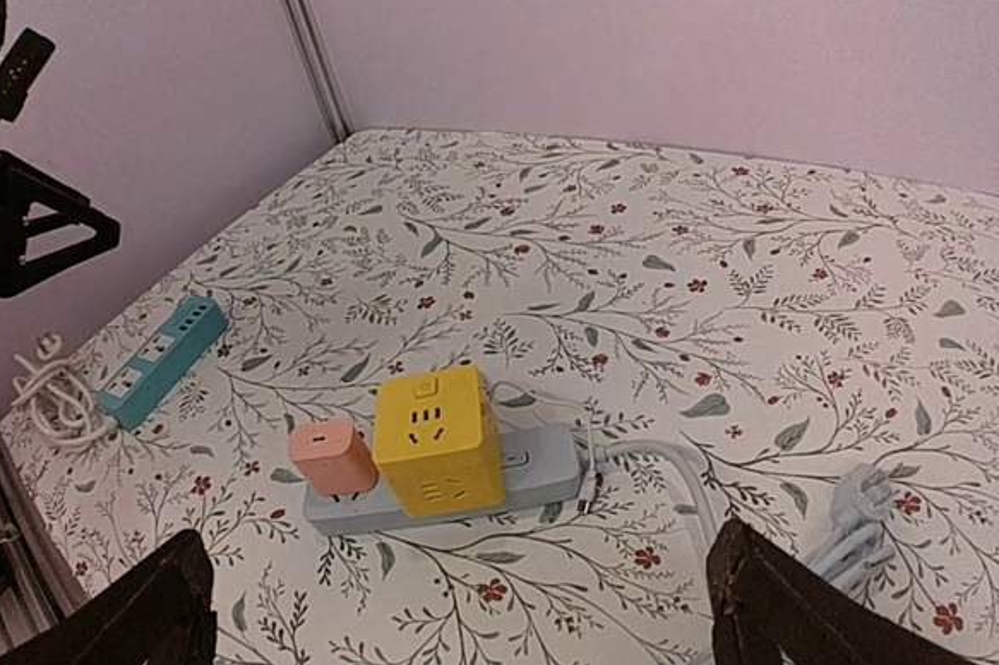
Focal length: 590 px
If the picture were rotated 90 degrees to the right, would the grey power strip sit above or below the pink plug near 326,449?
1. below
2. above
1.
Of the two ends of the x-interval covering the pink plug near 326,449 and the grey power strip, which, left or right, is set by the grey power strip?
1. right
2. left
1.
